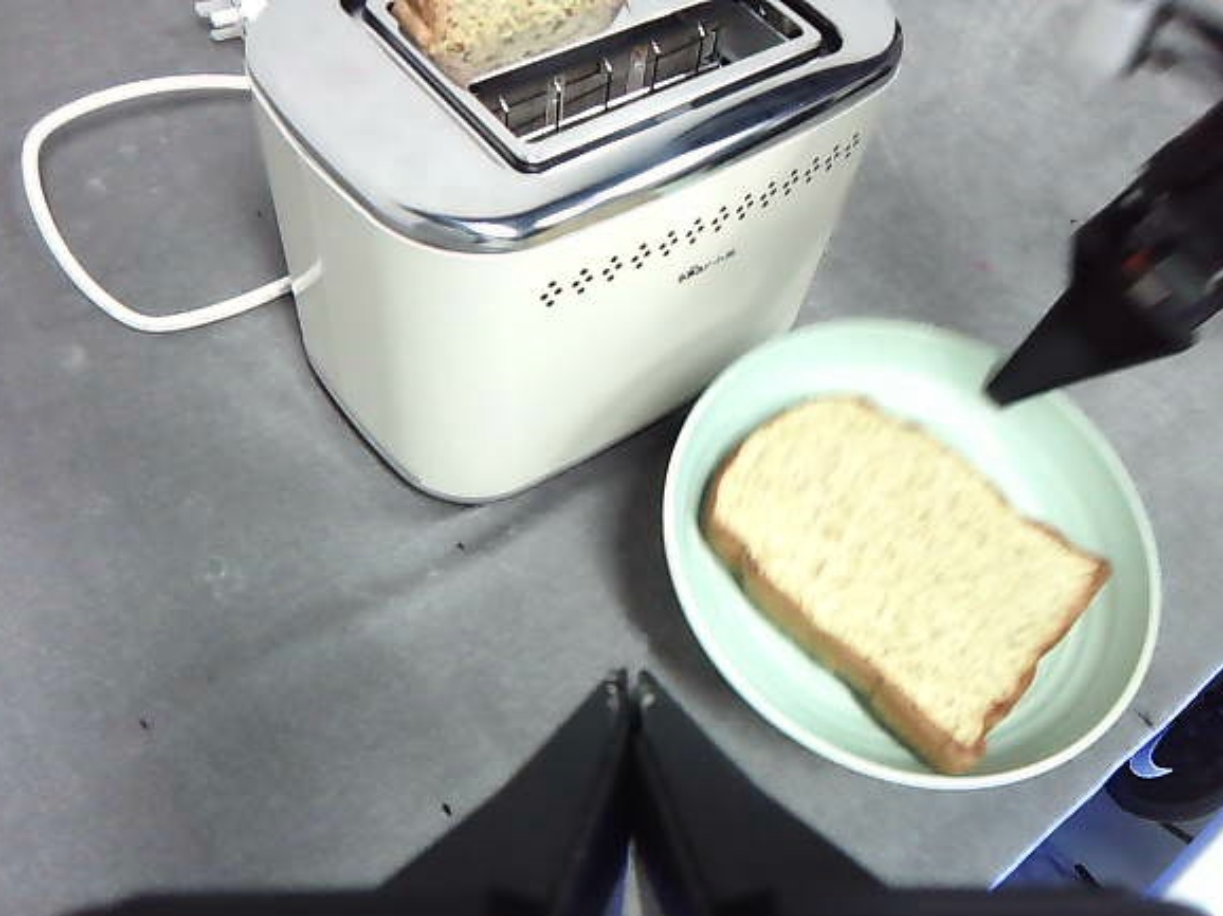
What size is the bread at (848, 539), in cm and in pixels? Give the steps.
Real size ≈ 15.3 cm
Edges: (732, 455), (1033, 674)
Size in pixels = sqrt((1033 - 732)^2 + (674 - 455)^2) = 372 px
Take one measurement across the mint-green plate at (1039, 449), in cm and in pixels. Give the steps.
Real size ≈ 20.6 cm
Edges: (690, 412), (1130, 698)
Size in pixels = sqrt((1130 - 690)^2 + (698 - 412)^2) = 525 px
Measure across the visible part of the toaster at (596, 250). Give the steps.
Real size ≈ 23.6 cm
Edges: (286, 250), (822, 250)
Size in pixels = 822 - 286 = 536 px
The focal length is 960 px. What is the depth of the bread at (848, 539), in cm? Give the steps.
Depth = focal length * real size / size in pixels = 960 * 15.3 / 372 = 39.5 cm
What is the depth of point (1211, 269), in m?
0.33
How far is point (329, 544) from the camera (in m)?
0.44
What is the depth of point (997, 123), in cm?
67.8
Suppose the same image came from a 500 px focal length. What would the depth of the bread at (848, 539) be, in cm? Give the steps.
Depth = focal length * real size / size in pixels = 500 * 15.3 / 372 = 20.6 cm
